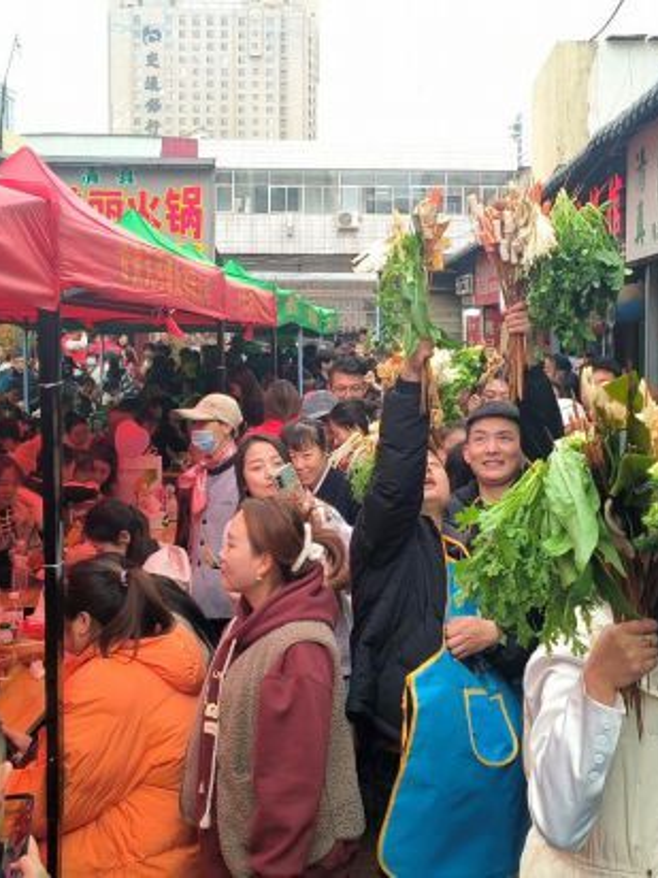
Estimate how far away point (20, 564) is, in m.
5.906
